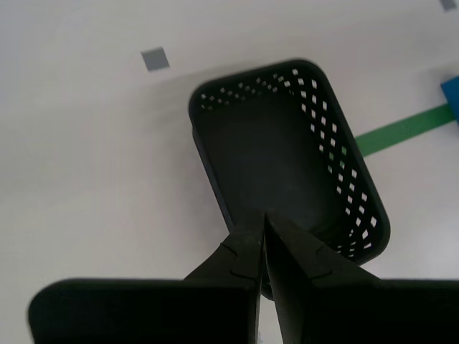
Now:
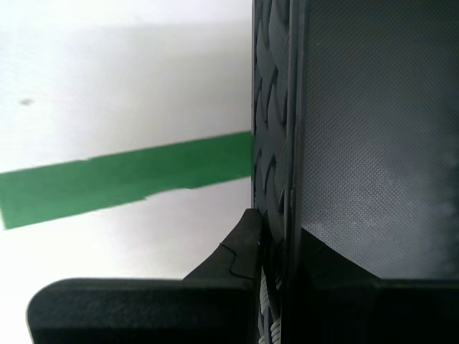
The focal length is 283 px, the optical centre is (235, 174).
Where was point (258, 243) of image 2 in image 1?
on the gripper
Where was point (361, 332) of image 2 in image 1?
on the gripper
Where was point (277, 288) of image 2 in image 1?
on the gripper
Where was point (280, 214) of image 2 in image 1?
on the gripper
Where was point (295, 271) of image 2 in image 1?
on the gripper
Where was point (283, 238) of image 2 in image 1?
on the gripper
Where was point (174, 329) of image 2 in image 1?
on the gripper
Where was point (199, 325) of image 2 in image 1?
on the gripper
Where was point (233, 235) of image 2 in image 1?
on the gripper
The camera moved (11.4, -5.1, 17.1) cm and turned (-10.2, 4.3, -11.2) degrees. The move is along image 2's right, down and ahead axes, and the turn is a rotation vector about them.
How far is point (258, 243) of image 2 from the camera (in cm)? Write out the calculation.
Match in image 1: it moves with the camera, so can't triangulate
Estimated depth ≈ 7.4 cm
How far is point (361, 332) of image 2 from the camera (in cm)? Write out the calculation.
Match in image 1: it moves with the camera, so can't triangulate
Estimated depth ≈ 4.0 cm
